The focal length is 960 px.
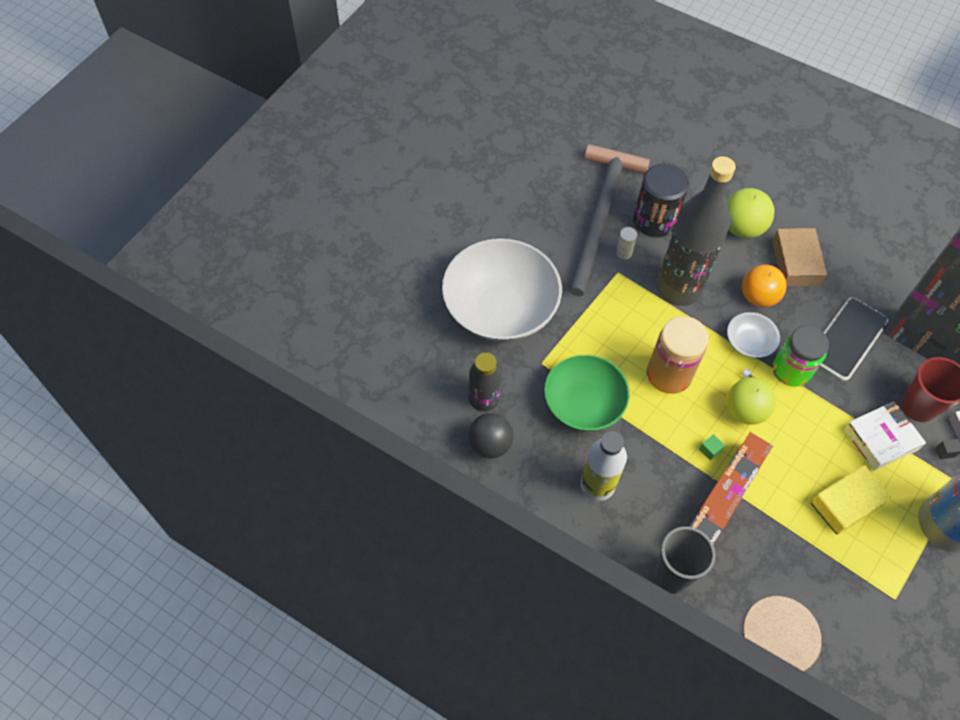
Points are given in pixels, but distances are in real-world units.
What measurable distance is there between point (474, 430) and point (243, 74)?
142.0 centimetres

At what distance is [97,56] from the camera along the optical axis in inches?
87.68

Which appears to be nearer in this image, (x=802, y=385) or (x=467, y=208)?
(x=802, y=385)

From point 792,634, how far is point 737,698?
475 millimetres

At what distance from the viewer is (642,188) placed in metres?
1.548

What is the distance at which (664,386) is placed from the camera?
4.753 feet

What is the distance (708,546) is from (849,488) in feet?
0.857

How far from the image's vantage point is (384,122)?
173.0cm

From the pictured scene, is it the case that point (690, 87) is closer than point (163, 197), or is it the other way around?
point (690, 87)

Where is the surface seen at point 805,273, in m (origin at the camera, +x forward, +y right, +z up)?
(1.548, 0.527, 0.140)

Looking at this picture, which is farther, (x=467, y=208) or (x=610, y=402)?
(x=467, y=208)

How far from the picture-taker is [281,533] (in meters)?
1.458

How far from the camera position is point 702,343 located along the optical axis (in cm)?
137.3

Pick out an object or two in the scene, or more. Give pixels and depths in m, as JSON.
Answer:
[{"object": "bowl", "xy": [587, 392], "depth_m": 1.465}, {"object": "cup", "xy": [684, 559], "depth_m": 1.324}]

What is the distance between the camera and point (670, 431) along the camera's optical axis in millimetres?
1441

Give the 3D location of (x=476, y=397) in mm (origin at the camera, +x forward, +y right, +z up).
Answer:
(1419, -5, -56)

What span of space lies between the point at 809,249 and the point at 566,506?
1.977 feet

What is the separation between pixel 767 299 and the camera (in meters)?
1.512
